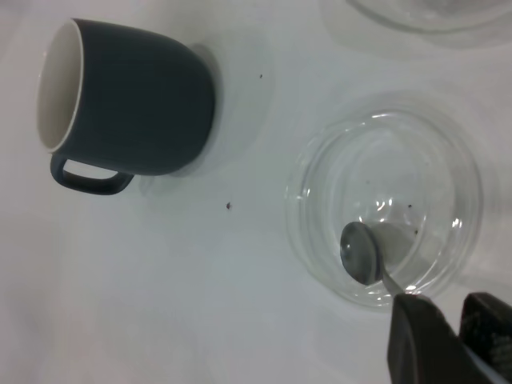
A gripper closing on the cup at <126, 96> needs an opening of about 11.2 cm.
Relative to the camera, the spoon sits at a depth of 20.5 cm.
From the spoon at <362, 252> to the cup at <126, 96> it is 16.0 cm.
